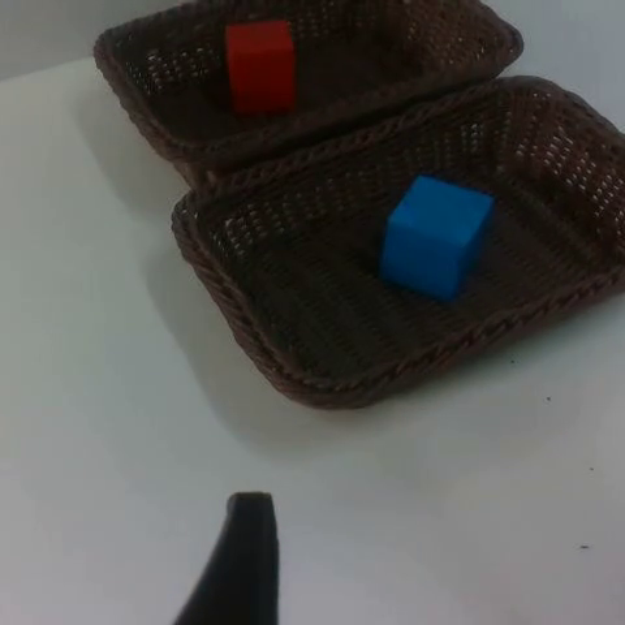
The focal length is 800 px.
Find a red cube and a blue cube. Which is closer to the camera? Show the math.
Red cube: at (258, 46), depth: about 60.7 cm
Blue cube: at (438, 222), depth: about 48.0 cm
Depths: 48.0 < 60.7
Closer to the camera: blue cube
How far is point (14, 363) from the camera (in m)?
0.514
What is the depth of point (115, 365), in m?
0.507
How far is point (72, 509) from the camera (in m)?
0.444
